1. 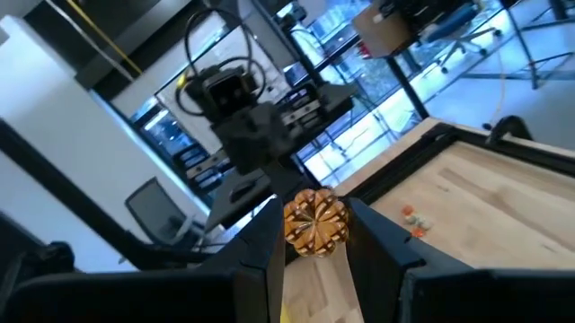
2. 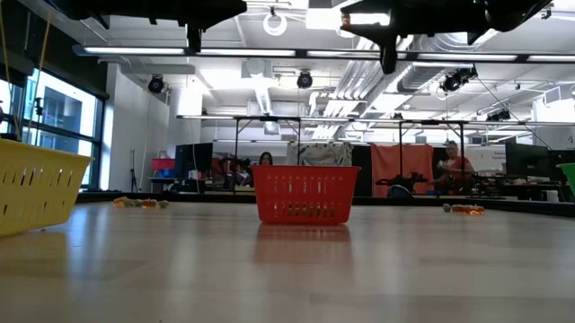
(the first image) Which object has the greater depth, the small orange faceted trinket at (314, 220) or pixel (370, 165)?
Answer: It would be pixel (370, 165).
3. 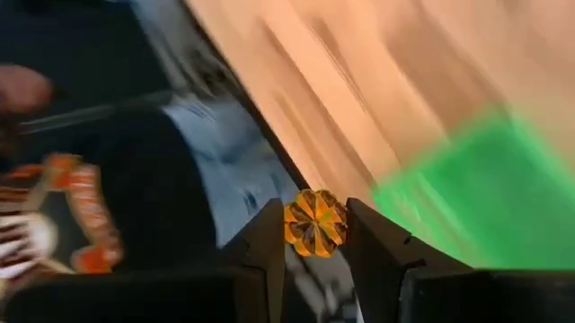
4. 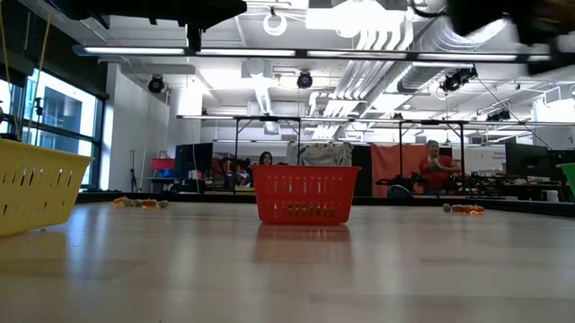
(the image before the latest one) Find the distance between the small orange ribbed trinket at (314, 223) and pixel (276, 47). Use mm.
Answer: Looks like 266 millimetres.
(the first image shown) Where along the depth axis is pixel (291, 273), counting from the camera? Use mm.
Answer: 650 millimetres.
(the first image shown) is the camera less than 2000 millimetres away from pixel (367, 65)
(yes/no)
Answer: No
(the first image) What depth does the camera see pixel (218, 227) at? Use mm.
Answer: It's 1102 millimetres away.
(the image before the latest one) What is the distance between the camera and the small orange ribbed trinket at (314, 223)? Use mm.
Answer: The small orange ribbed trinket at (314, 223) sits about 99 millimetres away.
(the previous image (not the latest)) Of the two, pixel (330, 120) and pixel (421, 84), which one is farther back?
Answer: Pixel (330, 120) is the farther one.
